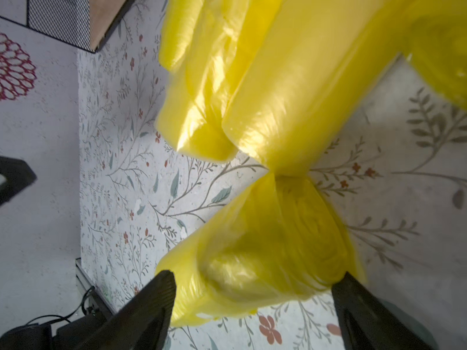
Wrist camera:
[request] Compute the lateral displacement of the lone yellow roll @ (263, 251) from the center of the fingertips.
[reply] About 0.004 m to the right.
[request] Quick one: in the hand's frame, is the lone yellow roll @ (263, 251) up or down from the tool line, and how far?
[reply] Nudge it 0.017 m up.
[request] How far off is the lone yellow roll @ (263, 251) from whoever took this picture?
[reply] The lone yellow roll @ (263, 251) sits about 0.090 m away.
